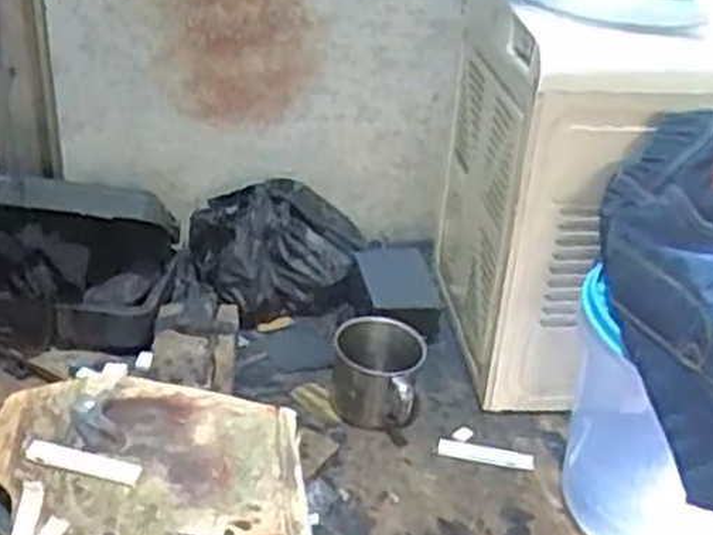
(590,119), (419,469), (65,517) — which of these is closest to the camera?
(65,517)

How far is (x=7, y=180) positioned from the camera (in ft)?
2.723

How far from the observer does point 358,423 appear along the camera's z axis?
0.847 meters

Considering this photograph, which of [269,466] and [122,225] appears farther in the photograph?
[122,225]

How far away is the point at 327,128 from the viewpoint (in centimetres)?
111.8

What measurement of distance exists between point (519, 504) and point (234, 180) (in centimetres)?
50.5

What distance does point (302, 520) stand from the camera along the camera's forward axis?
2.211 ft

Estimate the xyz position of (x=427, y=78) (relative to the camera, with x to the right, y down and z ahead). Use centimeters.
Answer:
(8.3, -22.1, 106.0)

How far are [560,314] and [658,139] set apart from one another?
189 millimetres

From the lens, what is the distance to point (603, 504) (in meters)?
0.765

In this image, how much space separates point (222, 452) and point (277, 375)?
0.630 feet

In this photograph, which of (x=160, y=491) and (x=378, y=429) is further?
(x=378, y=429)

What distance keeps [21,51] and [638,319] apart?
73.0 cm

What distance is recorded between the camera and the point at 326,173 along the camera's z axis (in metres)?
1.180

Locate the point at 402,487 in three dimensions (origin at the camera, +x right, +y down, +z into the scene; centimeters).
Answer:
(3.9, 18.8, 78.2)

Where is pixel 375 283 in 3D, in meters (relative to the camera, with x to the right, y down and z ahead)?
(0.020, 0.017, 0.960)

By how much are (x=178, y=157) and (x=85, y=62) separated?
0.151 meters

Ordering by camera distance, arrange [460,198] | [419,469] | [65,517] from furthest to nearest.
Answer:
[460,198] > [419,469] > [65,517]

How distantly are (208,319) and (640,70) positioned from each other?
0.447 metres

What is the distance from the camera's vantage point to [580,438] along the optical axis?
846 millimetres

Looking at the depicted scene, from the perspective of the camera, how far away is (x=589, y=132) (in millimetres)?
734

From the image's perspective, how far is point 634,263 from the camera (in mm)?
653

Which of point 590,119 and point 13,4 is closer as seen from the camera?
point 590,119
